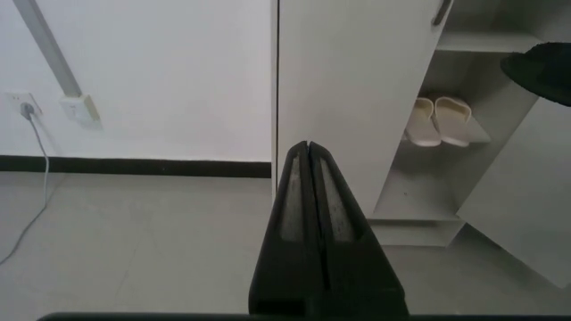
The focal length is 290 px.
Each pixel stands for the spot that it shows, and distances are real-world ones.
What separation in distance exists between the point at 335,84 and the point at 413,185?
1.426 ft

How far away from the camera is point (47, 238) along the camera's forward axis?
759mm

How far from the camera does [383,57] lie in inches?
16.29

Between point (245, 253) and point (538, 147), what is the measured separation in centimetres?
63.5

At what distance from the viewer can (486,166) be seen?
0.599m

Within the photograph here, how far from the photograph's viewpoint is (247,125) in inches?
31.20

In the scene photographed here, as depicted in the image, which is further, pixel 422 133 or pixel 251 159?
pixel 251 159

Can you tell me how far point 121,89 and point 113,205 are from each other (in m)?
0.330

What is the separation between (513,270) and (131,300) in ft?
3.016

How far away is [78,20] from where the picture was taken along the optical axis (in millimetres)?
619

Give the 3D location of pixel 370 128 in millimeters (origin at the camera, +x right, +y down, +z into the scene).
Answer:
(147, -59, 499)

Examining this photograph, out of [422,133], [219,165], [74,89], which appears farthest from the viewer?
[219,165]

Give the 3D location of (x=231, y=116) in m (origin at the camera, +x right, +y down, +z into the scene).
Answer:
(-0.138, -0.123, 0.772)

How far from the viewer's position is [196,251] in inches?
29.18

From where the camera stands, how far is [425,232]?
77.8cm

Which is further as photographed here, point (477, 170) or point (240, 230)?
point (240, 230)

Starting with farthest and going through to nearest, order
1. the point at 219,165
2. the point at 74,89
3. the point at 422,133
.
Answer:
the point at 219,165, the point at 74,89, the point at 422,133

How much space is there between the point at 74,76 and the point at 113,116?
0.123m

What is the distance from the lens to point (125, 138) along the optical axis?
826mm

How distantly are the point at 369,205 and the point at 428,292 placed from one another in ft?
0.867

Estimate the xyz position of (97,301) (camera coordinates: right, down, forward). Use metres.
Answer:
(-0.412, 0.307, 0.648)

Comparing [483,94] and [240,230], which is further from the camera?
[240,230]

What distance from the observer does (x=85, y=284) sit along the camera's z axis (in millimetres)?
675
